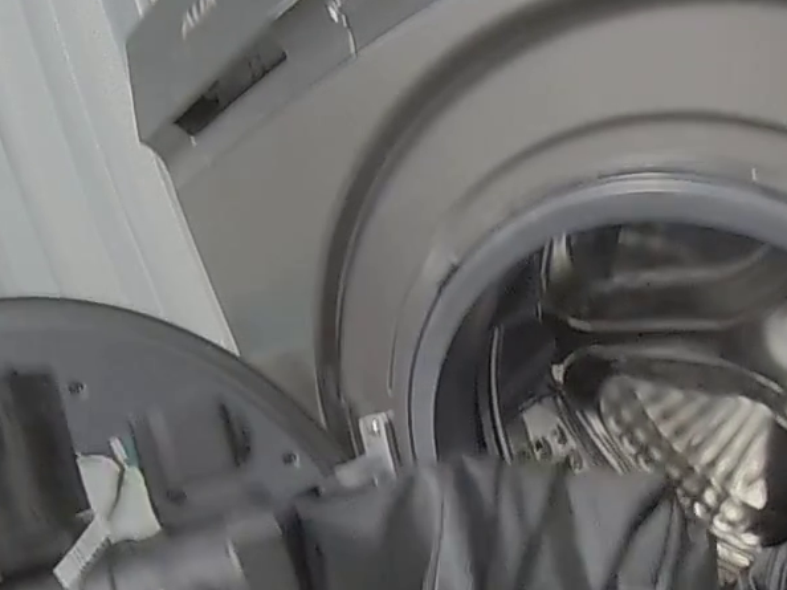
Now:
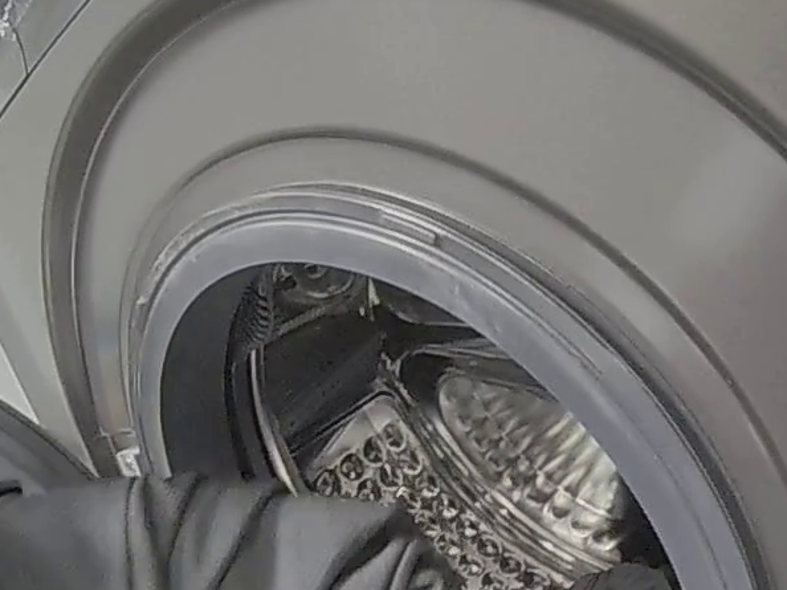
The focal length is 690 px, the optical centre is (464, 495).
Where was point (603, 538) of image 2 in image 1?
[742, 530]
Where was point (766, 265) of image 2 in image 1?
out of view
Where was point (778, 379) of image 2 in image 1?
out of view
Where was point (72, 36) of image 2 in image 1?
[425, 21]
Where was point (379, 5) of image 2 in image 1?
[766, 20]
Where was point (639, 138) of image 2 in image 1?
out of view
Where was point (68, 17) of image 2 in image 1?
[423, 4]
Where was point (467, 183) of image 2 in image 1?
out of view
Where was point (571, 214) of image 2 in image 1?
out of view
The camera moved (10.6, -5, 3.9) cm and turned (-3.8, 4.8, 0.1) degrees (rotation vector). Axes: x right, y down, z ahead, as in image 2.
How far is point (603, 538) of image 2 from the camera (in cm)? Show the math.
Match in image 1: (742, 530)
Lens distortion: too large to triangulate
Depth ≈ 65.7 cm
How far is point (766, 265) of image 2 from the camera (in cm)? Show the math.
Match in image 1: out of view, so can't triangulate
Depth ≈ 13.7 cm
